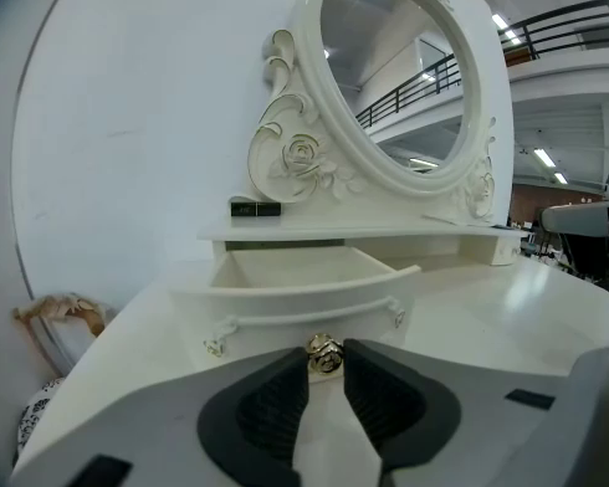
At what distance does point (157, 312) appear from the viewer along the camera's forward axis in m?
0.188

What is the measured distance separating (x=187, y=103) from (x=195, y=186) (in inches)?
5.55

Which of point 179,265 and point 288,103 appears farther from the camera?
point 179,265

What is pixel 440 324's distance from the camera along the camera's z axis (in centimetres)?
17.2

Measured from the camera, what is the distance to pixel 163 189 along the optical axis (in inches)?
10.73

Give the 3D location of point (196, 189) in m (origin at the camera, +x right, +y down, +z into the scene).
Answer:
(-0.175, -0.088, 0.282)

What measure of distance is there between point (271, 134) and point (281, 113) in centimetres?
3.9

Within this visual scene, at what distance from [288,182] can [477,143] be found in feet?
1.635

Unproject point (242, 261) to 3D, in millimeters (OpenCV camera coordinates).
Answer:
(-62, 18, 186)

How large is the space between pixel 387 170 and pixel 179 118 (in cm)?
36.6

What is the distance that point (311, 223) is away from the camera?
0.321 meters

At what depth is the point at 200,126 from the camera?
25.6 centimetres

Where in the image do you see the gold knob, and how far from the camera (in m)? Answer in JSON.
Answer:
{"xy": [326, 354], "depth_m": 0.095}

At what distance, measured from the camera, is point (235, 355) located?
0.347 ft

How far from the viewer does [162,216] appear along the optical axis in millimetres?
283

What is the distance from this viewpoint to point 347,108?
26.8cm

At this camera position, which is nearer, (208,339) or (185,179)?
(208,339)

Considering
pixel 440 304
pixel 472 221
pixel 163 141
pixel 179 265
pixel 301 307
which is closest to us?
pixel 301 307
